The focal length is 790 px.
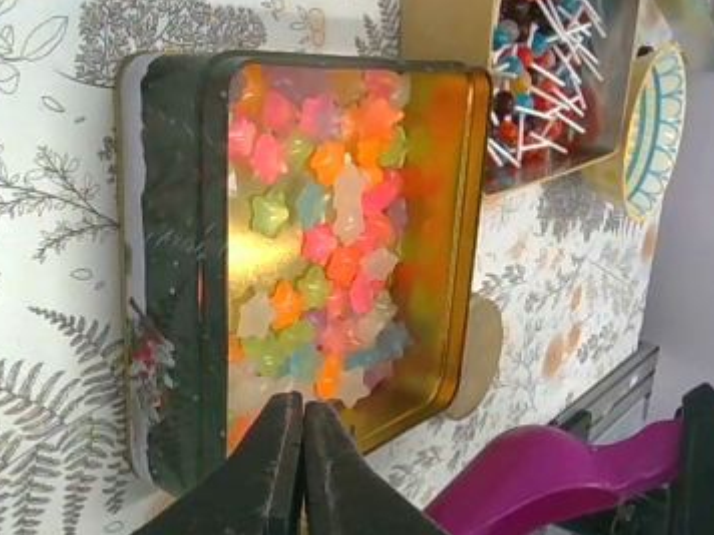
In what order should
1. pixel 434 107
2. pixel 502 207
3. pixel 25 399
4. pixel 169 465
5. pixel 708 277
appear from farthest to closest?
pixel 708 277, pixel 502 207, pixel 434 107, pixel 169 465, pixel 25 399

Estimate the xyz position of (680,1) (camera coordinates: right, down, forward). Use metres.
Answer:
(0.207, -0.171, 0.528)

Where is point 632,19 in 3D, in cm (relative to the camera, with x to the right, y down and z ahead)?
(17.4, -15.7, 51.9)

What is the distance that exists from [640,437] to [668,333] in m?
0.58

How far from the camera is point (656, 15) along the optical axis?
2.103 feet

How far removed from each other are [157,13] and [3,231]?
95mm

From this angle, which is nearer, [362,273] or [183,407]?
[183,407]

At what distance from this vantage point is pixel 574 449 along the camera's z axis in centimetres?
35.1

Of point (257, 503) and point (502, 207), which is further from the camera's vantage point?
point (502, 207)

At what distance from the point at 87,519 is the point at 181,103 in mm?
166

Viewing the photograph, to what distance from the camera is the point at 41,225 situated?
0.26 meters

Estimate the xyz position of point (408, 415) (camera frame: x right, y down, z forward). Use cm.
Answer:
(2.5, 7.5, 39.3)

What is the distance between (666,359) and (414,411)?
0.59 metres

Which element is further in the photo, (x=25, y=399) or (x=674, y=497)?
(x=674, y=497)

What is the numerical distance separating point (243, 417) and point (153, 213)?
3.95 inches

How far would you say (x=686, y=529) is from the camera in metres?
0.32

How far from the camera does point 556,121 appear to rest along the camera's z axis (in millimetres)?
511

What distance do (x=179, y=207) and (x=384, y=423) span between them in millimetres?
173

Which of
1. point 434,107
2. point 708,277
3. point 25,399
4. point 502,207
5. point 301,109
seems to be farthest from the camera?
point 708,277

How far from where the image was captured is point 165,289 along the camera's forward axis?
0.27 meters

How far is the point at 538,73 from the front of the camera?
49.2 centimetres

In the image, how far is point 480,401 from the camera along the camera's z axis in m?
0.54

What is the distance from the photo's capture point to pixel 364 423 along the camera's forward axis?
15.01 inches
